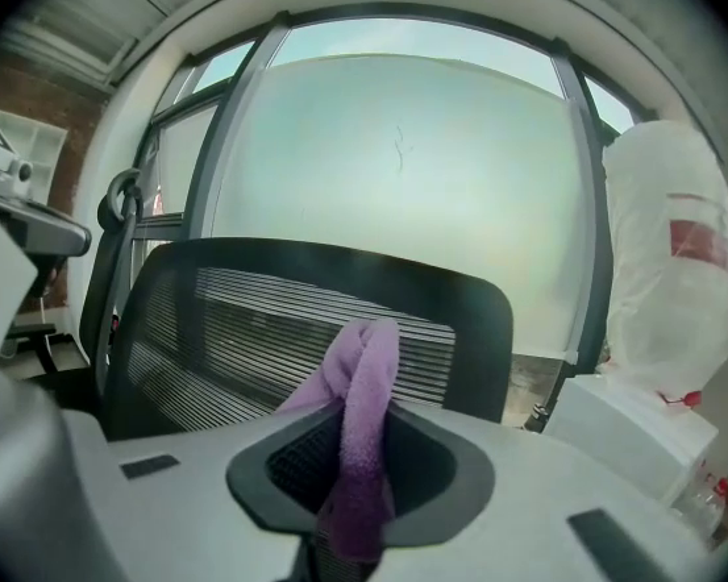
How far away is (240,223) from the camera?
78.0 centimetres

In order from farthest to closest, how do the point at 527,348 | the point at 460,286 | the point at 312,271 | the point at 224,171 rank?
the point at 224,171 → the point at 527,348 → the point at 312,271 → the point at 460,286

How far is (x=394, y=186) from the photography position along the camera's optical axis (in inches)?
26.58

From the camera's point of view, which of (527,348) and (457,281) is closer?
(457,281)

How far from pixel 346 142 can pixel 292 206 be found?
0.328 metres

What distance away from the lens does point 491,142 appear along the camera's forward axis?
1.995 feet

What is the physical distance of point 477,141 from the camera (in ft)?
2.025

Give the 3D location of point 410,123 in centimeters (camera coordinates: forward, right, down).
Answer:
(64.9, 18.0, -65.8)

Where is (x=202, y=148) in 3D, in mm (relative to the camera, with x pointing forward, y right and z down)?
(680, -762, -696)

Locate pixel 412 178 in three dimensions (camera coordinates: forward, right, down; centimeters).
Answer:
(66.4, 17.5, -40.8)

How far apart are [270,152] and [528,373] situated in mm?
1485

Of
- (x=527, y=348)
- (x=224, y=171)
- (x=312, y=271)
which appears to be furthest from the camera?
(x=224, y=171)

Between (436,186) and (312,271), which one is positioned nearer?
(312,271)

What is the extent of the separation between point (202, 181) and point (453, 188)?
1.048 m

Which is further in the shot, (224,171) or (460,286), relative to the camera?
(224,171)

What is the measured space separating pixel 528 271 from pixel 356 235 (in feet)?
2.159

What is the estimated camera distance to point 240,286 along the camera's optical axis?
0.217m

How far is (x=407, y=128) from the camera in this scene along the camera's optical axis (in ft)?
2.140

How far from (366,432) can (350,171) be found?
2.632ft

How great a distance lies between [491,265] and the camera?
64.5cm

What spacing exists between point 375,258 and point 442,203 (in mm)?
615

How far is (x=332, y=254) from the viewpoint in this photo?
7.64 inches

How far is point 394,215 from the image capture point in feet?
2.238
